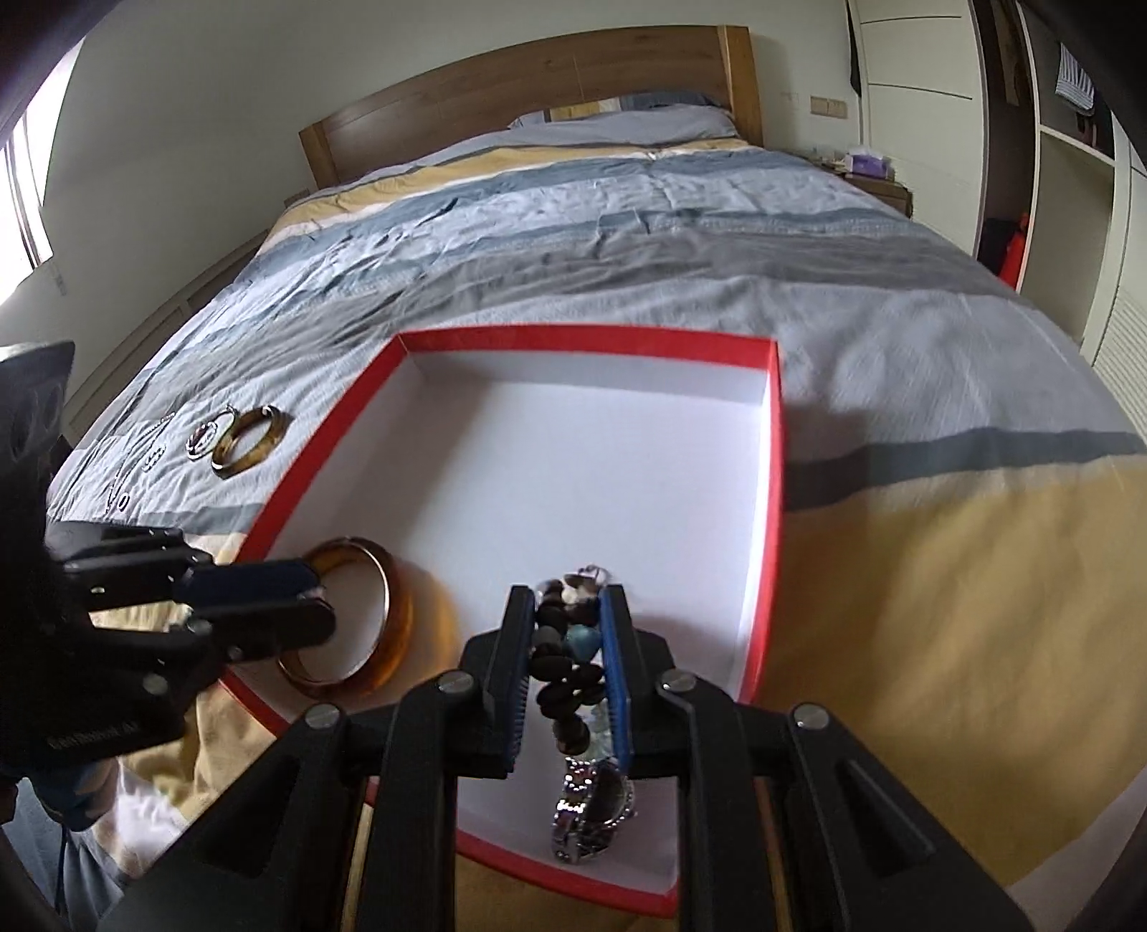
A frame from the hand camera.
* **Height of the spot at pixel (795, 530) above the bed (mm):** 0
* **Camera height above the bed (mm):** 136
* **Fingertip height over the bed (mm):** 17
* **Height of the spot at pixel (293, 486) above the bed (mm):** 25
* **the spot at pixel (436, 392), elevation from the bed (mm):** 0
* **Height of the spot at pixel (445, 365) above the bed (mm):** 17
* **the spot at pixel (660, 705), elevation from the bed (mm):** 51
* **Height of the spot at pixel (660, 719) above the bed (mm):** 53
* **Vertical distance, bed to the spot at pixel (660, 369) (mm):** 17
